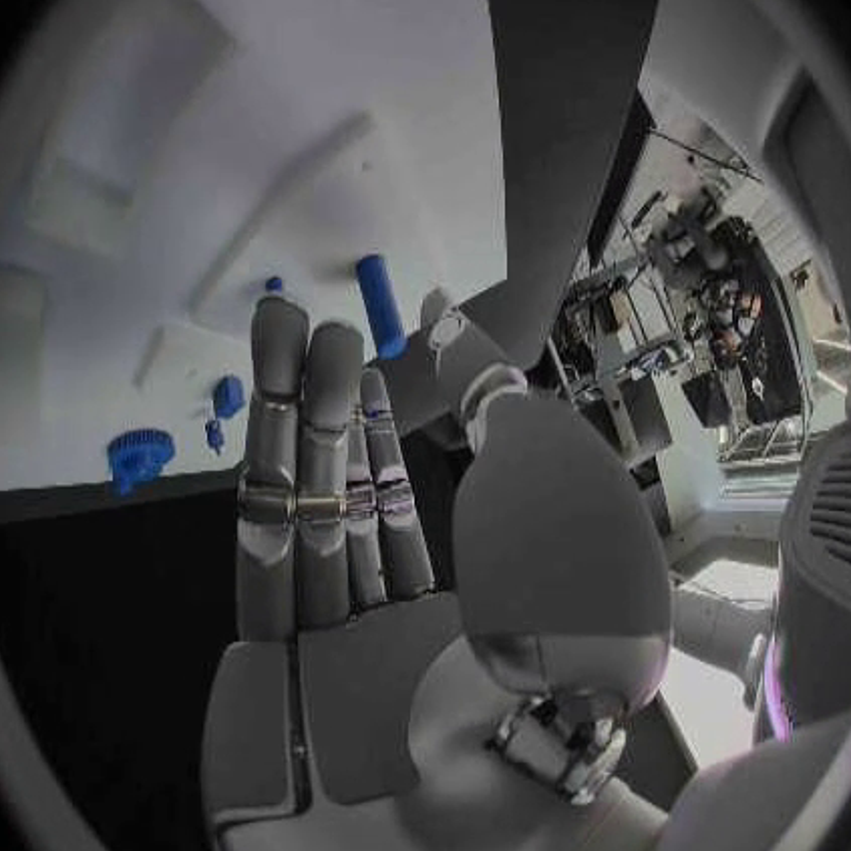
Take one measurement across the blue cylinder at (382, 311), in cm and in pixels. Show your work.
Actual size ≈ 4.7 cm
Opposite edges: (367, 255), (395, 358)
Size in the image = √((395 − 367)² + (358 − 255)²) = 107 px
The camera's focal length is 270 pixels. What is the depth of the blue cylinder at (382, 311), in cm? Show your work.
Distance from the camera = focal length × actual size / size in the image = 270 × 4.7 / 107 = 11.9 cm
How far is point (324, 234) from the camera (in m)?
0.102
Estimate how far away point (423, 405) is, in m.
0.514
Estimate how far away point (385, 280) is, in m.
0.126
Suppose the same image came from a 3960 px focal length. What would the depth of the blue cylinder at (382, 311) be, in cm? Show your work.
Distance from the camera = focal length × actual size / size in the image = 3960 × 4.7 / 107 = 173.9 cm
